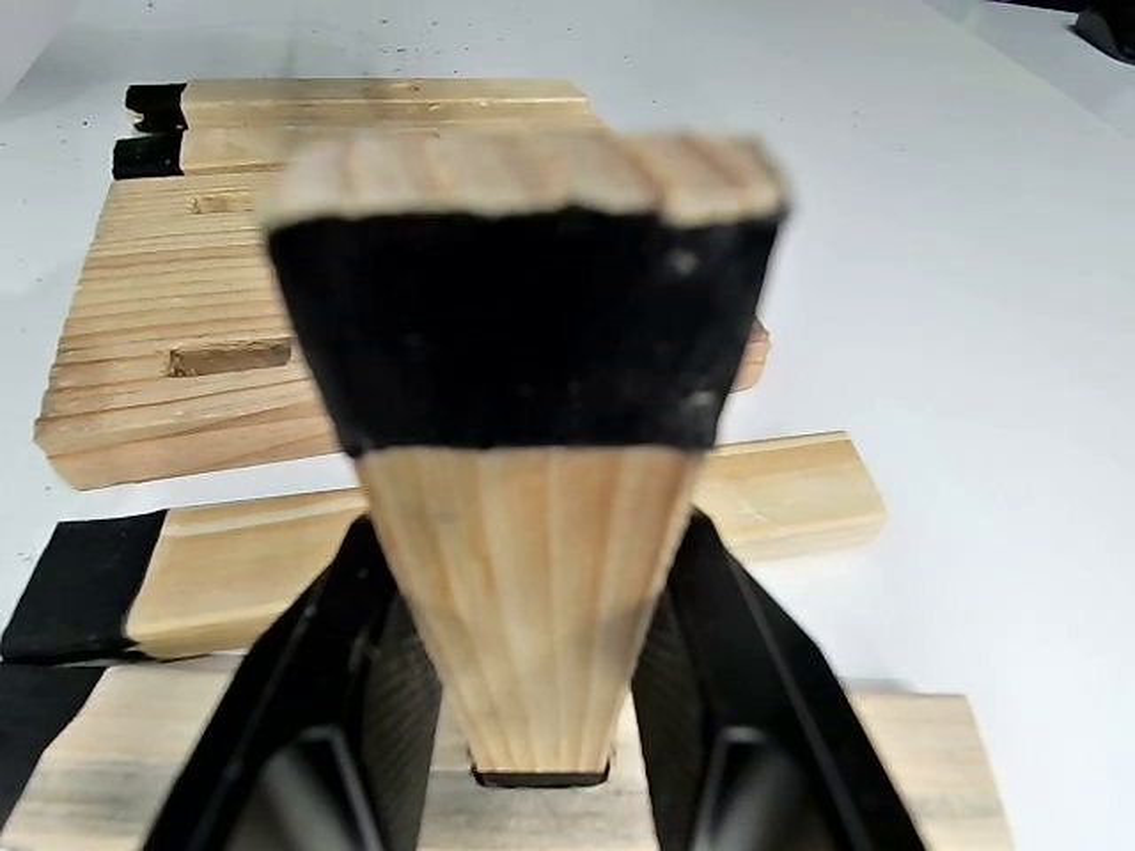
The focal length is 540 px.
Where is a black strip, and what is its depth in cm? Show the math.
Position in the image: (77, 601)
Edge pixels: (62, 661), (97, 519)
Span in pixels = sqrt((97 - 62)^2 + (661 - 519)^2) = 146 px
Real span: about 3.7 cm
Distance = focal length * real span / span in pixels = 540 * 3.7 / 146 = 13.7 cm
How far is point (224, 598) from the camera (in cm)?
12.9
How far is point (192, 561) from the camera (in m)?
0.135
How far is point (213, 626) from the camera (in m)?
0.126
